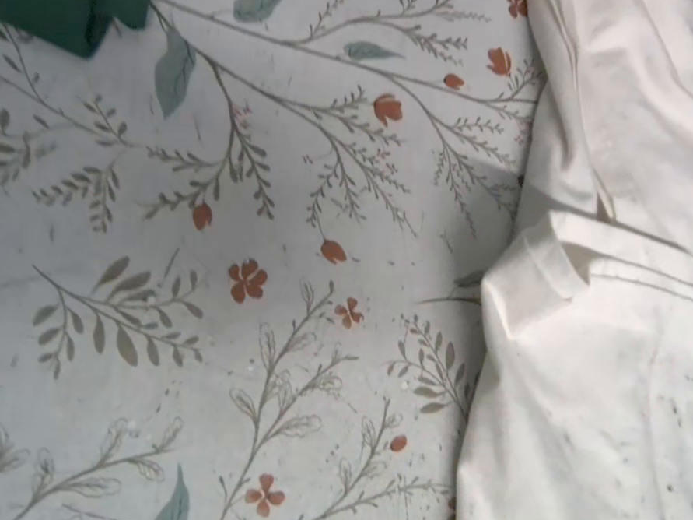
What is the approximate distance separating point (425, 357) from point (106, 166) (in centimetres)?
15.4

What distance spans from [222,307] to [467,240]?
119mm

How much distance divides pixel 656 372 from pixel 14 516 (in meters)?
0.278

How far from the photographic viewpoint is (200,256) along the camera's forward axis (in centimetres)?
21.7

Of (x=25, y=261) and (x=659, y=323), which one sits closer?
(x=25, y=261)

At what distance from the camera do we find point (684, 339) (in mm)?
261

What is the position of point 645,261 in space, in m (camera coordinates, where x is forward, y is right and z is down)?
(0.253, 0.148, 0.001)

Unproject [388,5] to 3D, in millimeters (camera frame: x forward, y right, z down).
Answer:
(272, 22, -123)

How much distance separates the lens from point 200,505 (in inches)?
7.75

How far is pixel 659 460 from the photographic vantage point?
0.802 feet

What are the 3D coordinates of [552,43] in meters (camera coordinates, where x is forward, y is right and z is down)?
(0.275, 0.110, -0.107)

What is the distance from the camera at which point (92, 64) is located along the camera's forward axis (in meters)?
0.223

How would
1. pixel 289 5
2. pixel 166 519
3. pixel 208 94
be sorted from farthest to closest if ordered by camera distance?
1. pixel 289 5
2. pixel 208 94
3. pixel 166 519

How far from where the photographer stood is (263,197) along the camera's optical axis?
0.230m

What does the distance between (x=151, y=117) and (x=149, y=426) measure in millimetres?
118

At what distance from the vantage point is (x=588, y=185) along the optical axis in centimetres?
25.7

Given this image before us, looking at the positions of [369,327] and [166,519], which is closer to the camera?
[166,519]

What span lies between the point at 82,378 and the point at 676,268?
0.275 m

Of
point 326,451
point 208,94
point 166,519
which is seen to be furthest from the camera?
point 208,94

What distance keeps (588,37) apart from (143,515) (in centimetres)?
31.0

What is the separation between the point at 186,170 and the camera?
0.224 metres

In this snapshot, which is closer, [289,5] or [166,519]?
[166,519]

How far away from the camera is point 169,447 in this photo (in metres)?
0.199
